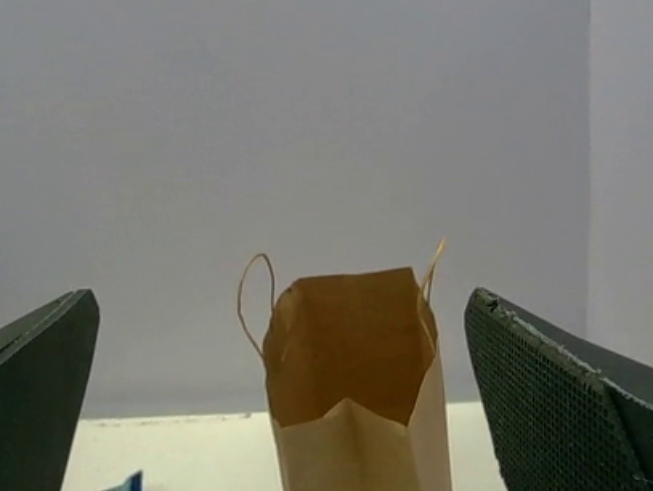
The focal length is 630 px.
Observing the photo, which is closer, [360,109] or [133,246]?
[360,109]

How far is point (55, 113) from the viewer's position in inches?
33.31

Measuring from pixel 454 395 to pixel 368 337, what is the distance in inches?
13.27

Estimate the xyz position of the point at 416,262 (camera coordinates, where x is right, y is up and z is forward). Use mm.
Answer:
(126, -23, 909)

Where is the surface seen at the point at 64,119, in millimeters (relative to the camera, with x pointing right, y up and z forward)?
(-365, 176, 850)

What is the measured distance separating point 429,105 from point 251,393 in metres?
0.520

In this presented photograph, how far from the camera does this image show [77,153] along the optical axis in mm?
867

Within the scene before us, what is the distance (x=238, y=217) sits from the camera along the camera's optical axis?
89.4 cm

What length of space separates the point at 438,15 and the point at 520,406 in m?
0.747

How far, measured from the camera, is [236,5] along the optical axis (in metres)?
0.785

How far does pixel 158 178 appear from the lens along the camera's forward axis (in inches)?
34.52

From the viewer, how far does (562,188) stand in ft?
2.824

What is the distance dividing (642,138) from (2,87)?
81.0 centimetres

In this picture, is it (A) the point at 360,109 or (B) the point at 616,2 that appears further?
(A) the point at 360,109

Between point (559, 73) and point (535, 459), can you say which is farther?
point (559, 73)

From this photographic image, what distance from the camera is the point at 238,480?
0.842 meters

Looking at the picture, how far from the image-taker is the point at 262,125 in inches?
33.17

